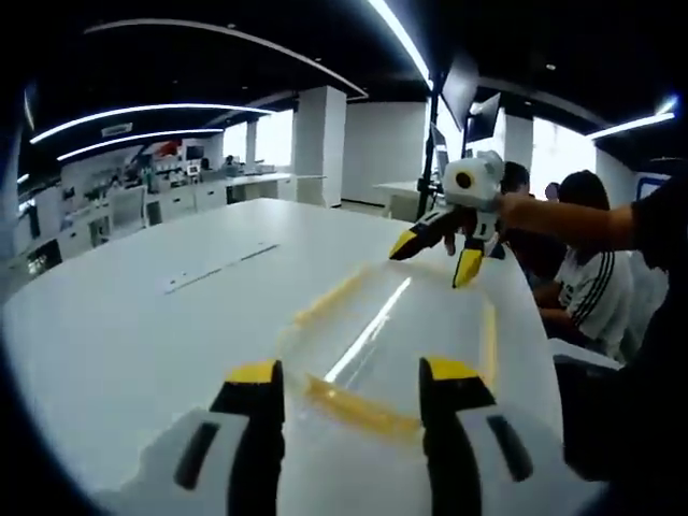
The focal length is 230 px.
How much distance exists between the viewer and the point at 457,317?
29.3 centimetres

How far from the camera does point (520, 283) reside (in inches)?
15.48

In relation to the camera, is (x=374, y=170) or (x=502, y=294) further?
(x=374, y=170)

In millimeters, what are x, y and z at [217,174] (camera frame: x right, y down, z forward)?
(-2271, -1431, 3294)

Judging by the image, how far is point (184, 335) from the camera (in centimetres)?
21.5

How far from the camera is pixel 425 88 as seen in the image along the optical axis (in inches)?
140.00

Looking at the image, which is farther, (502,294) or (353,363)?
(502,294)

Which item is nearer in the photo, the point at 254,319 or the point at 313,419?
the point at 313,419

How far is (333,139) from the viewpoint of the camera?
13.257 feet

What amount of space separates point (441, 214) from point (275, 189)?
2.909m

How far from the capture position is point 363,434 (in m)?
0.140

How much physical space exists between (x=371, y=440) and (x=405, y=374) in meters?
0.083

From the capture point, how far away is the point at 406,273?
0.417 metres

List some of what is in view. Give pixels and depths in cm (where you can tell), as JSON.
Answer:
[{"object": "white striped shirt", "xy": [586, 285]}, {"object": "box", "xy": [398, 344], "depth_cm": 24.5}, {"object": "yellow latch", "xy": [360, 406], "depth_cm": 16.6}, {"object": "big white table", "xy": [129, 323]}]

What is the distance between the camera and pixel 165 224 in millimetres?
673

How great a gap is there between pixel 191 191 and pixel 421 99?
450.6cm

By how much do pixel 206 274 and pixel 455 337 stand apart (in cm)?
41.6

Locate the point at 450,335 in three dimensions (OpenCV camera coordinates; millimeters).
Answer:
(132, 101, 256)
